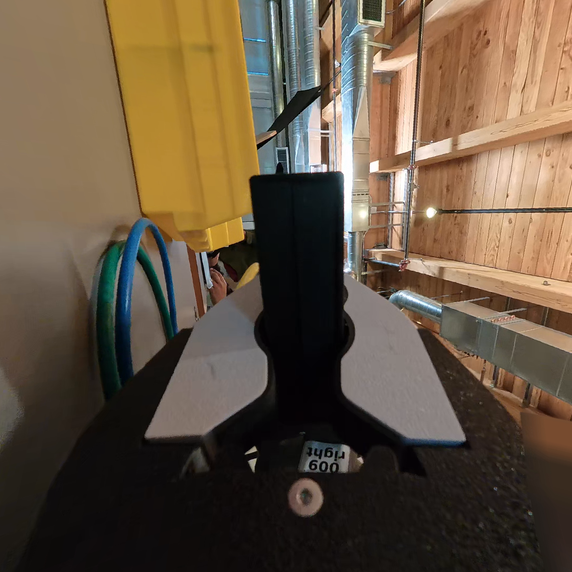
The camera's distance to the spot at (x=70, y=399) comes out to 10 cm.
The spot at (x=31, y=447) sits 8 cm from the camera.
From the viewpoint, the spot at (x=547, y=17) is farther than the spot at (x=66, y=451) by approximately 206 cm.
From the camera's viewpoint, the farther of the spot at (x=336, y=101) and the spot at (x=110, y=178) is the spot at (x=336, y=101).
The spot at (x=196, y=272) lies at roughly 68 cm from the camera.
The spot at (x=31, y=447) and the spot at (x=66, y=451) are 2 cm apart.
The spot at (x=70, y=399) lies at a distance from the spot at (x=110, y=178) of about 14 cm.
